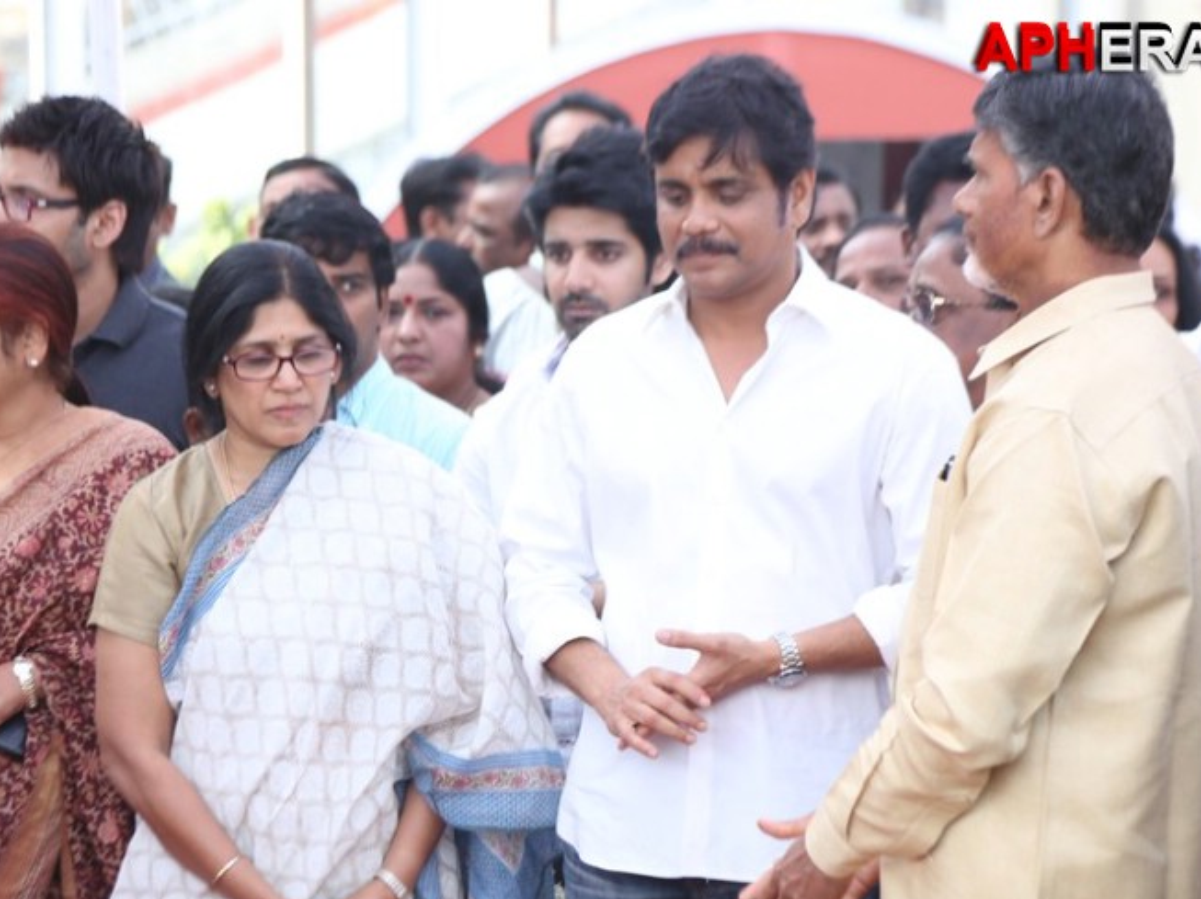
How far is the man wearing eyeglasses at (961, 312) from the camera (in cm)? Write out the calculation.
Opposite edges: (956, 219), (975, 406)
True size ≈ 37.9 cm
Size in the image = √((975 - 956)² + (406 - 219)²) = 188 px
Focal length ≈ 2230 px
Depth = focal length × true size / size in the image = 2230 × 37.9 / 188 = 449.6 cm
